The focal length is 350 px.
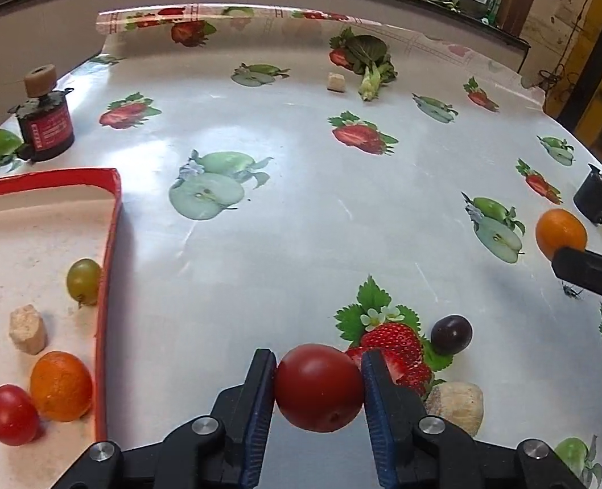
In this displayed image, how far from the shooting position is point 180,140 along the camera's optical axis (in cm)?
32.2

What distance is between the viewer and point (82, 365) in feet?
0.479

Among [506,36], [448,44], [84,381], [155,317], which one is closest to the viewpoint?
[84,381]

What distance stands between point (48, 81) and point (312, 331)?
0.325m

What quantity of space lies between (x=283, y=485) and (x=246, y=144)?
0.945 feet

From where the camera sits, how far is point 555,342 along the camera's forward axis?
0.226m

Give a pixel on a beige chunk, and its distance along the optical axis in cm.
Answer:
(455, 399), 15.7 cm

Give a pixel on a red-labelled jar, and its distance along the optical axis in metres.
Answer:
(44, 120), 0.258 metres

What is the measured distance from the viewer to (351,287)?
0.234 meters

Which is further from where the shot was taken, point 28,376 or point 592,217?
point 592,217

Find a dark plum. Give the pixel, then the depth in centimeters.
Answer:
(450, 335), 19.7 centimeters

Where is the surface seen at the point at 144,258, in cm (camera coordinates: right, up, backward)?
(-10.8, -0.8, -22.5)

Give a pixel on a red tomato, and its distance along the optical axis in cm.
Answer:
[319, 395], 10.3 cm

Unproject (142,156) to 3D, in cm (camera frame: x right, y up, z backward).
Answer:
(-14.9, 8.4, -30.0)

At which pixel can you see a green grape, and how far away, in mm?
[82, 279], 180 mm

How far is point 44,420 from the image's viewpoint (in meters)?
0.137

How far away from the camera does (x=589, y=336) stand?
0.236 m

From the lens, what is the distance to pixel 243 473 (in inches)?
2.61

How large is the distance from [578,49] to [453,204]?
57.32 inches

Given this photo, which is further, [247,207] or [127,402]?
[247,207]

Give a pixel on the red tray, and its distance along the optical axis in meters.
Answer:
(109, 259), 0.192 meters

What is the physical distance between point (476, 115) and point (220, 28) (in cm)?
45.1

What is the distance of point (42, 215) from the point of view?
227 mm
